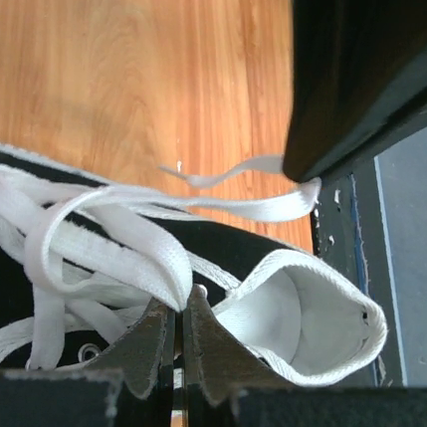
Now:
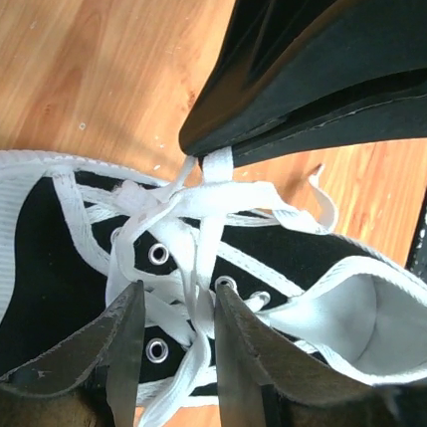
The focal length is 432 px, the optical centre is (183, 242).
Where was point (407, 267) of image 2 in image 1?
[315, 249]
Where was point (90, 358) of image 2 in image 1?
on the gripper
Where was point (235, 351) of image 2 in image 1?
on the gripper
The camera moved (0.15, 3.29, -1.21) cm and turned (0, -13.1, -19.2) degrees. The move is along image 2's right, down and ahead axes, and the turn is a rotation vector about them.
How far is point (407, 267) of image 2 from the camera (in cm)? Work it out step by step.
Same point in image 1: (315, 249)
Lens distortion: small
Without the rotation = (315, 249) rotated by (0, 13.1, 19.2) degrees = (420, 315)
Disparity in y = 315 - 267 = 48 px
Pixels from centre = 315 - 242 = 73 px
Depth = (focal length * move down - pixels from centre * move ahead) / disparity = (432 * 3.29 - 73 * (-1.21)) / 48 = (1421.28 - (-88.33)) / 48 = 1509.61 / 48 = 31.5 cm
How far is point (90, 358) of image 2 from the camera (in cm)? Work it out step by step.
Same point in image 1: it moves with the camera, so can't triangulate
Depth: about 8.3 cm
